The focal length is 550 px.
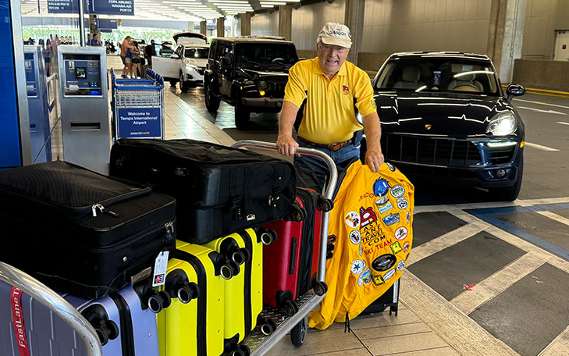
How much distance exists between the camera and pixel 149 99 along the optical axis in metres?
7.70

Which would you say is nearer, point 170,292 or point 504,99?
point 170,292

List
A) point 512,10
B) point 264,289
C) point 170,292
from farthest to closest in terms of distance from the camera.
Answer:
point 512,10
point 264,289
point 170,292

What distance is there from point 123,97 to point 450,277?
5.06 metres

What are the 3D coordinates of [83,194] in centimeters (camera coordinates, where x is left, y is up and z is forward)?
(75, -6, 201)

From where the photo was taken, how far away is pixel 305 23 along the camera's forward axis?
148 ft

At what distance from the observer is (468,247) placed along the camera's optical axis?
523 cm

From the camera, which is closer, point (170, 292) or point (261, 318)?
point (170, 292)

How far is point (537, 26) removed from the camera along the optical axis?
1037 inches

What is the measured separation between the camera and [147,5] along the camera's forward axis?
1873 inches

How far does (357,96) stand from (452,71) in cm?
443

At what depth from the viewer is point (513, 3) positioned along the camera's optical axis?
23799 millimetres

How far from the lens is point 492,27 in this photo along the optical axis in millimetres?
24852

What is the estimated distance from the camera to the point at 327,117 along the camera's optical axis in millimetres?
3740

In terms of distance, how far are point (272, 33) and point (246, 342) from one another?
50.1 m

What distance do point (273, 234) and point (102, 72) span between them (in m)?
4.50

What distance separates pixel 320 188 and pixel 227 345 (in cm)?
146

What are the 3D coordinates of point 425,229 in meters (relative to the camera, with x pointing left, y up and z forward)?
(-1.44, -0.53, 5.73)

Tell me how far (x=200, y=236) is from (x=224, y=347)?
563mm

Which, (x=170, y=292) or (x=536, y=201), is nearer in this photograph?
(x=170, y=292)

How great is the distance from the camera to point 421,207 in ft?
21.4

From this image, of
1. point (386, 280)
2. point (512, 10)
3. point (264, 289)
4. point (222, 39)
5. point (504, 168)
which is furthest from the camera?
point (512, 10)

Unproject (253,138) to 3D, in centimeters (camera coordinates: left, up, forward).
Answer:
(61, 76, 1071)
